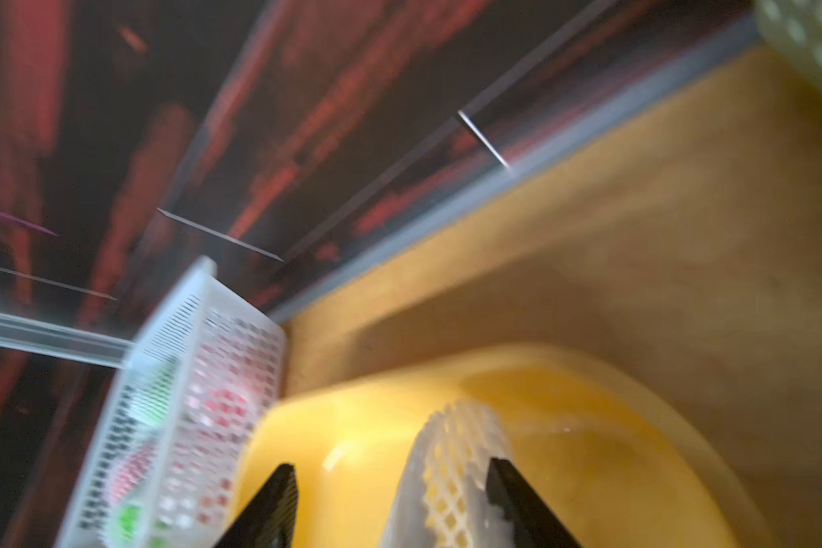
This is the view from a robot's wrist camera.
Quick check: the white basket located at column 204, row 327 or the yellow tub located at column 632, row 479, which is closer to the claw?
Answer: the yellow tub
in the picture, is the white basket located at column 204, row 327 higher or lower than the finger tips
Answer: higher
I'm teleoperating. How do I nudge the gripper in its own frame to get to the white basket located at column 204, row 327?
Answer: left: 153 mm, down: 60 mm, forward: 169 mm
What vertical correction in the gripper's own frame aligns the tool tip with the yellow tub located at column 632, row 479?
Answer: down: 23 mm
